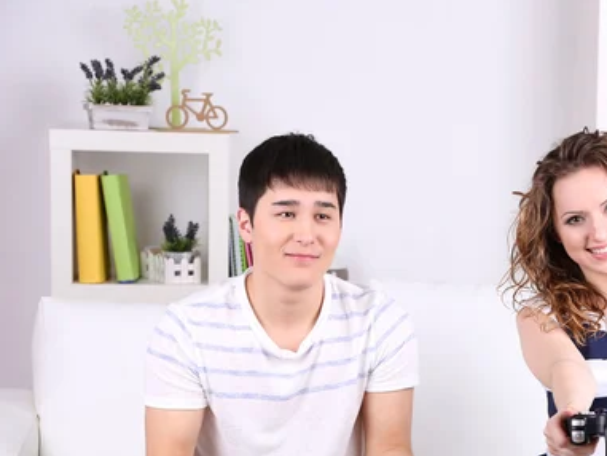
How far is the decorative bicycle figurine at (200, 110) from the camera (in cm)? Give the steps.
Opposite edges: (164, 115), (228, 117)
Physical size ≈ 16.8 cm
Size in pixels = √((228 - 164)² + (117 - 115)²) = 64 px
Focal length ≈ 1270 px
Depth = focal length · physical size / size in pixels = 1270 · 16.8 / 64 = 333.4 cm
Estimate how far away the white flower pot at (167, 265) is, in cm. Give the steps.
Opposite edges: (141, 264), (201, 268)
Physical size ≈ 15.4 cm
Size in pixels = √((201 - 141)² + (268 - 264)²) = 60 px
Depth = focal length · physical size / size in pixels = 1270 · 15.4 / 60 = 326.0 cm
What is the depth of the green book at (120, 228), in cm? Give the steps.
Opposite edges: (113, 173), (128, 282)
Physical size ≈ 27.7 cm
Size in pixels = √((128 - 113)² + (282 - 173)²) = 110 px
Depth = focal length · physical size / size in pixels = 1270 · 27.7 / 110 = 319.8 cm
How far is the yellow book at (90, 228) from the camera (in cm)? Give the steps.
Opposite edges: (87, 173), (92, 283)
Physical size ≈ 27.5 cm
Size in pixels = √((92 - 87)² + (283 - 173)²) = 110 px
Depth = focal length · physical size / size in pixels = 1270 · 27.5 / 110 = 317.5 cm
